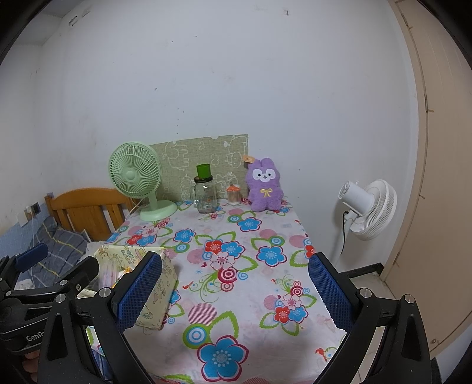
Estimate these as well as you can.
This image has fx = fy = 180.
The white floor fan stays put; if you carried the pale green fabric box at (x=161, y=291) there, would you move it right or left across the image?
right

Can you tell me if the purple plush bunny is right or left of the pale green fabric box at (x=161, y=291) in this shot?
right

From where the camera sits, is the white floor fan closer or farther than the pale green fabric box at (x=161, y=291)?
farther

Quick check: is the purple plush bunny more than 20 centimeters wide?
no

